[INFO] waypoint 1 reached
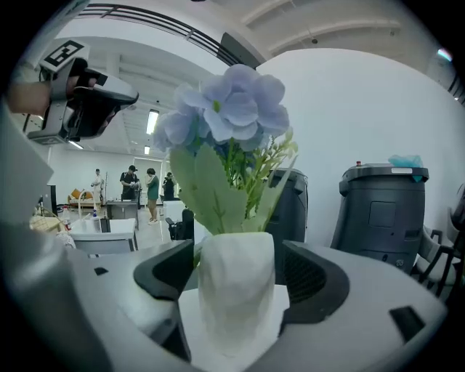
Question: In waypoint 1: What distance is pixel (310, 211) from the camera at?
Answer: Approximately 118.3 centimetres.

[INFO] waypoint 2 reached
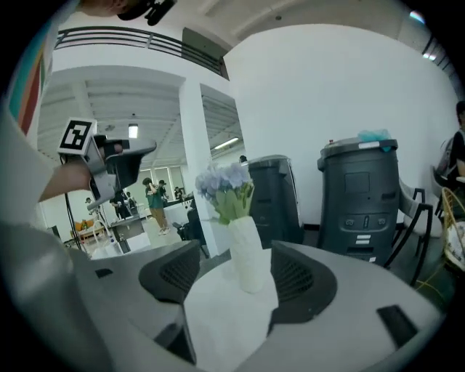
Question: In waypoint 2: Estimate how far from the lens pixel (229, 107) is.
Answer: Approximately 197.3 centimetres.

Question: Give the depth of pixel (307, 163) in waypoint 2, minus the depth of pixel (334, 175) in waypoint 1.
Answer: 26.4 centimetres.

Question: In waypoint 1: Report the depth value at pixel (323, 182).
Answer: Approximately 108.9 centimetres.

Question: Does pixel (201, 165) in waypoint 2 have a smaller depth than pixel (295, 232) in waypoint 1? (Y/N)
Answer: N.

